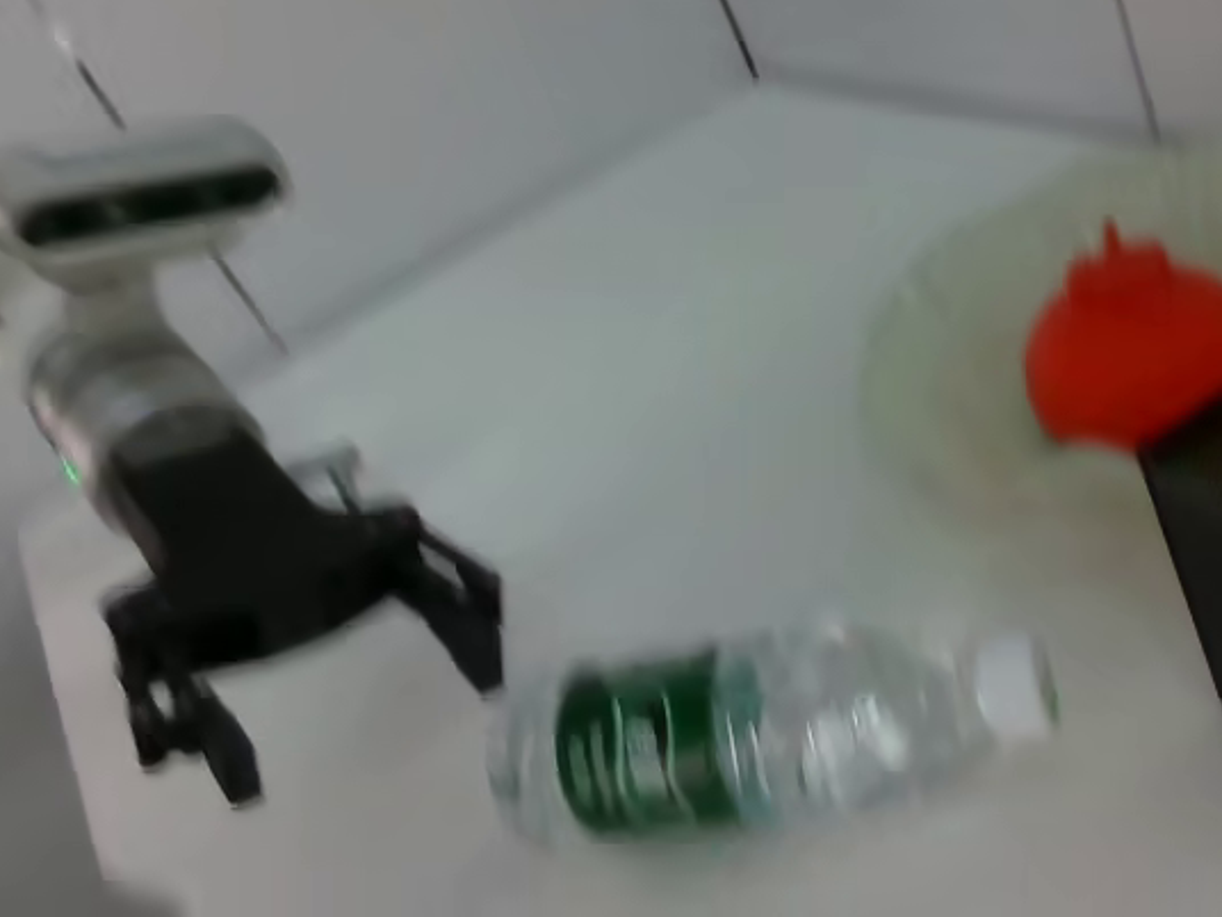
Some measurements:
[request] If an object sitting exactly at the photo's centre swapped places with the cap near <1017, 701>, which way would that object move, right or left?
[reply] right
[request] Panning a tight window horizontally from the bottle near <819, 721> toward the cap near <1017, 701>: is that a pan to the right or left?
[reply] right
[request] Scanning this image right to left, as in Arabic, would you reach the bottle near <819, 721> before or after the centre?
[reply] before
